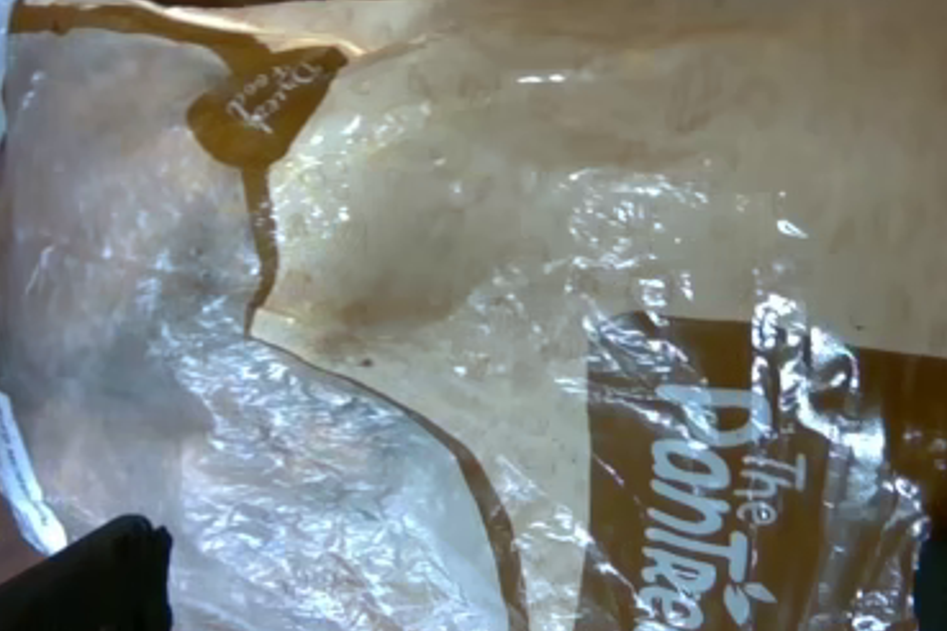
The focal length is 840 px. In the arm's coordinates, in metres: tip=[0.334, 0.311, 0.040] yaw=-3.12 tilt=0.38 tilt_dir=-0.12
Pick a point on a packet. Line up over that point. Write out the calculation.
Packet: pixel (540, 301)
Going straight down, the gripper lands at: (619, 466)
Error right in the picture: about -0.013 m
Error up in the picture: about 0.022 m
Picture right, in the arm's axes = (cos(yaw), sin(yaw)) = (cos(-3.12), sin(-3.12)) = (-1.000, -0.022)
Picture up, in the arm's axes = (-sin(yaw), cos(yaw)) = (0.022, -1.000)
Move = error right * picture right + error up * picture up = -0.013 * (-1.000, -0.022) + 0.022 * (0.022, -1.000) = (0.013, -0.022) m
Goal = tip + move = (0.334, 0.311) + (0.013, -0.022) = (0.347, 0.289) m
Length of the move = sqrt(0.013^2 + (-0.022)^2) = 0.026 m
Lined up to begin with (within 0.02 m)? 0.026 >= 0.02, so no
